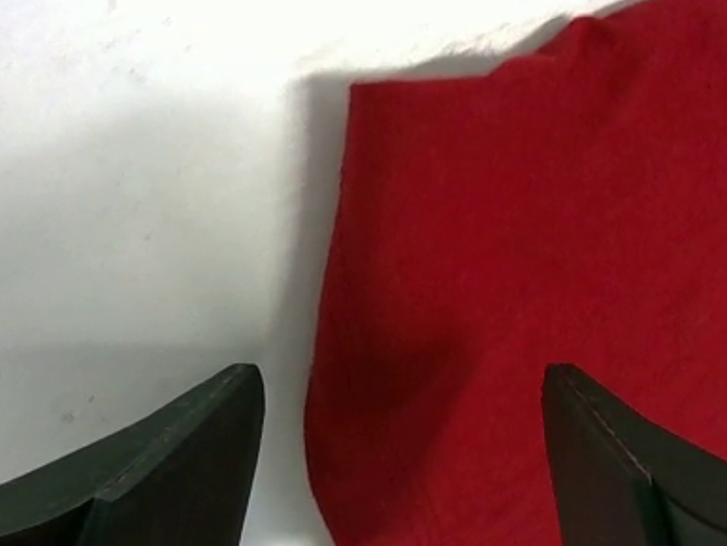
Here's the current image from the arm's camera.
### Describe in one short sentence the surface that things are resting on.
It is a flat, whitish surface with a few small marks on it.

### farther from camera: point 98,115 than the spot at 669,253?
Nope

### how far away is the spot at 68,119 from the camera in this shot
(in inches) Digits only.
4.8

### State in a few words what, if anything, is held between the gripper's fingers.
Nothing; the fingers are open

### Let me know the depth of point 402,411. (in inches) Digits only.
6.6

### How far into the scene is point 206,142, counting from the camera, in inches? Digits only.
5.1

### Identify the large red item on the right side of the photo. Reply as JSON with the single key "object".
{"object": "cloth"}

